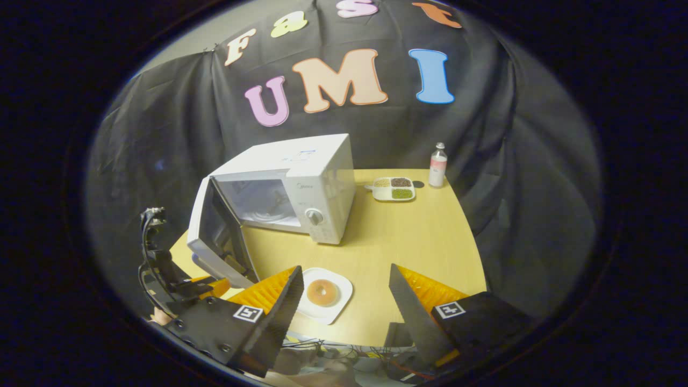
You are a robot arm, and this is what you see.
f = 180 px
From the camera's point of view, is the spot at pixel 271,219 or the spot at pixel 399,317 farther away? Of the spot at pixel 399,317 and the spot at pixel 271,219, the one farther from the camera is the spot at pixel 271,219.
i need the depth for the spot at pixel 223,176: The photo places the spot at pixel 223,176 at a depth of 42.3 centimetres.
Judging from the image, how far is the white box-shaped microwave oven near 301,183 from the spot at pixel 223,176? Taking depth into account, the white box-shaped microwave oven near 301,183 and the spot at pixel 223,176 are 29.7 centimetres apart.
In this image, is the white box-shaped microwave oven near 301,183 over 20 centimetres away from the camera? Yes.
